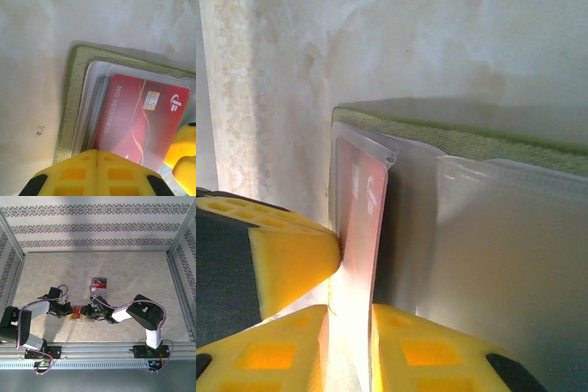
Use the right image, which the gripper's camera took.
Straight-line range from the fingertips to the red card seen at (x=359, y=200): 0.041 meters.
